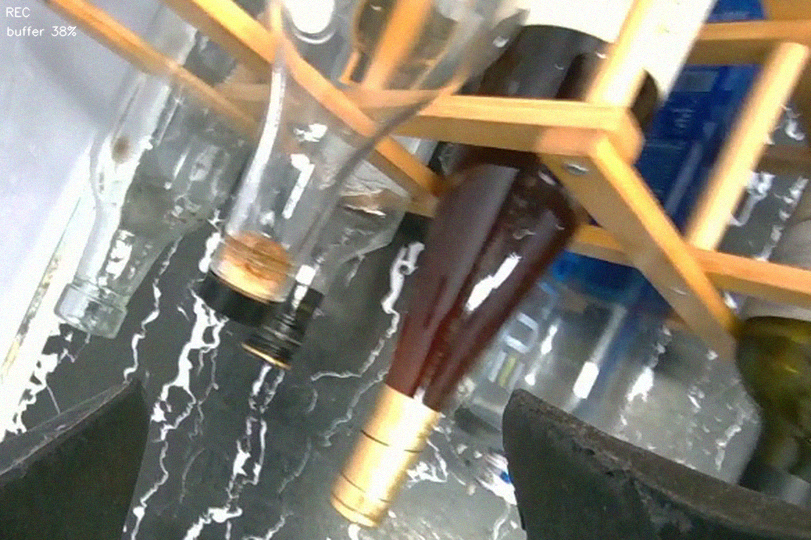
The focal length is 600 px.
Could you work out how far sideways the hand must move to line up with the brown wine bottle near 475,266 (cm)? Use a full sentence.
The arm's lateral step to align the jaws with the brown wine bottle near 475,266 is 6.3 cm right.
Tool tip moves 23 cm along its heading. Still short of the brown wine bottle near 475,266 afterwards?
no
